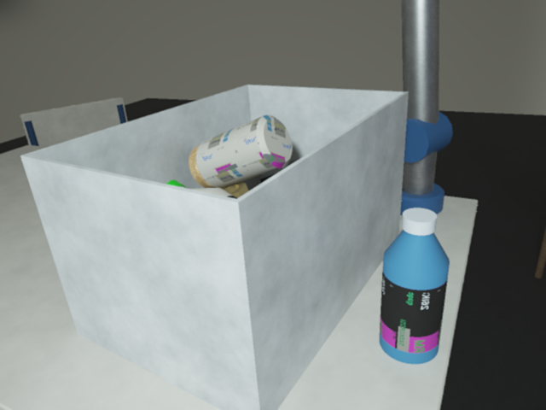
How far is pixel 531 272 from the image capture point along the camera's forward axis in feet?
6.58

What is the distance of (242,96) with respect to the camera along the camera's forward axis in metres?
0.69

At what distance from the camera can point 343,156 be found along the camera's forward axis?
42.6 centimetres

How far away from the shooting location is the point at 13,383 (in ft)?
1.48

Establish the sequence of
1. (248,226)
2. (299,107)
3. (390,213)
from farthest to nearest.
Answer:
(299,107) > (390,213) > (248,226)

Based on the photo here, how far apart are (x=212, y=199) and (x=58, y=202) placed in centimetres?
19.9

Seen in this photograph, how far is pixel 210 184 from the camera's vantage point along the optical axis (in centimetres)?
59.3

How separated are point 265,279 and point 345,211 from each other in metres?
0.15

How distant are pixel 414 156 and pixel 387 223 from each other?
5.69 inches

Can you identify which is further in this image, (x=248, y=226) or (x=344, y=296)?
(x=344, y=296)

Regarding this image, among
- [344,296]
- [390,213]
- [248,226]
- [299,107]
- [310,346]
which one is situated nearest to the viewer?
[248,226]

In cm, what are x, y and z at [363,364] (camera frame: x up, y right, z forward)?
(-16.2, 9.2, 44.3)

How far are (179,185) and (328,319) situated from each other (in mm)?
229

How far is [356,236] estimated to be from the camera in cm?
50.0

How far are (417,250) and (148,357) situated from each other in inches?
11.21

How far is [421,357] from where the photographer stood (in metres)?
0.43

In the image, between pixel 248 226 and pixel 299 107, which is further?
pixel 299 107

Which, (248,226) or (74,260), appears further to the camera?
(74,260)

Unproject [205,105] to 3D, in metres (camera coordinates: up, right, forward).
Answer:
(0.142, -0.097, 0.623)

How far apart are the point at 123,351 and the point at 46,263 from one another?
0.28m

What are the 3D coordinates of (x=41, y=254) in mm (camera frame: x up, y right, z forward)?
(-78, -367, 691)

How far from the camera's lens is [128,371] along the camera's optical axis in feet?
1.49

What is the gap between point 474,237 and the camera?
231.1 centimetres
